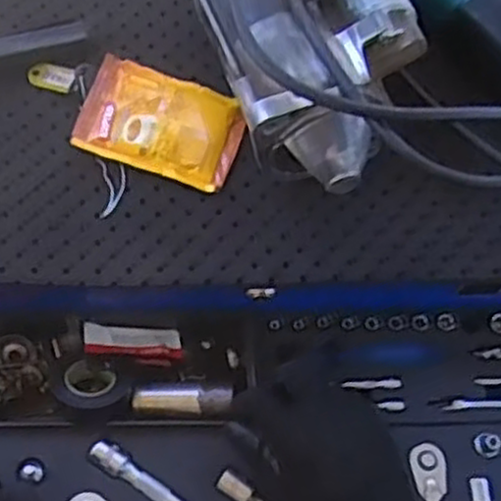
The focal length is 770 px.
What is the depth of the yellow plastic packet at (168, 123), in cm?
58.8
